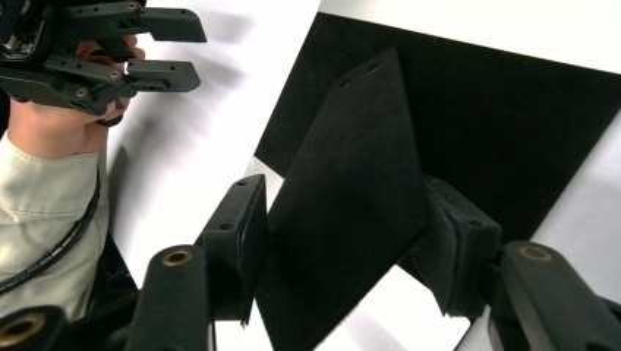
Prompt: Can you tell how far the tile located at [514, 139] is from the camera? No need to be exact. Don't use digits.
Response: twelve centimetres

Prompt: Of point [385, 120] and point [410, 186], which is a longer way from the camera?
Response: point [385, 120]

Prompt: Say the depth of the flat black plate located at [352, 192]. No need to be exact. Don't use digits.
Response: nine centimetres

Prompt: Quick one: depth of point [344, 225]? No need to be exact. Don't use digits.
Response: eight centimetres

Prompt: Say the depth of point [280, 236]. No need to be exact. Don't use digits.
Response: ten centimetres

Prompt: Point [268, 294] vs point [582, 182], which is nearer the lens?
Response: point [268, 294]

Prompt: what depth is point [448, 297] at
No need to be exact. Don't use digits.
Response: seven centimetres

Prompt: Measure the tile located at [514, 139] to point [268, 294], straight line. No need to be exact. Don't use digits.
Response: eleven centimetres

